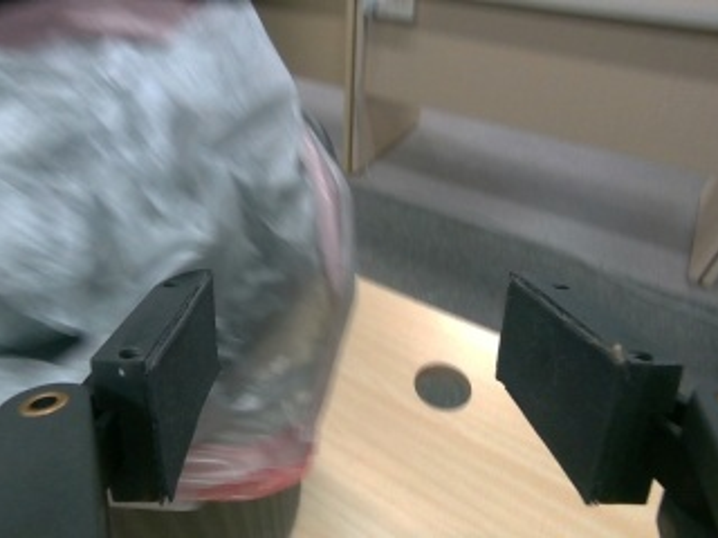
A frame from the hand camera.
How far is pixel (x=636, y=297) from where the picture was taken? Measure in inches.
~58.3 inches
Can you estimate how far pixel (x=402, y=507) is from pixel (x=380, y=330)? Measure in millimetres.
~171 millimetres
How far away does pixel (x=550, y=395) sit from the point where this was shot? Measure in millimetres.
~89 millimetres
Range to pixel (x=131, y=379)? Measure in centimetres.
~6.4 centimetres
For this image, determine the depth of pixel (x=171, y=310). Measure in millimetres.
~80 millimetres
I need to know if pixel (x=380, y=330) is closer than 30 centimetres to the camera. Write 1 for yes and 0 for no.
0
